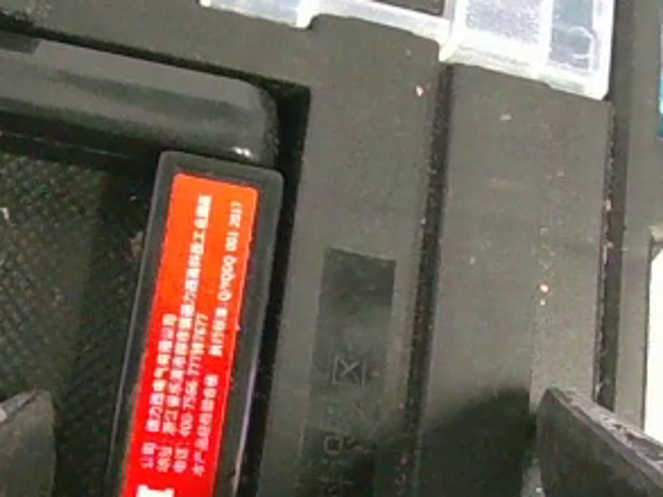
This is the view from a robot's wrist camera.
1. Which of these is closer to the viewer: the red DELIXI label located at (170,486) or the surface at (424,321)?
red DELIXI label located at (170,486)
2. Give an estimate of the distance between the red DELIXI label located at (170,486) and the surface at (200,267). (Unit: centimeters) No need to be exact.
3
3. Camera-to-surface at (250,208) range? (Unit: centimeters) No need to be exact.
15
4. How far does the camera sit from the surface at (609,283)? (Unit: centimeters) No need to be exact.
17
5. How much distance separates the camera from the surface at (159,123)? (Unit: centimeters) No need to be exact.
15
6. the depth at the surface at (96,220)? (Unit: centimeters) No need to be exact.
15
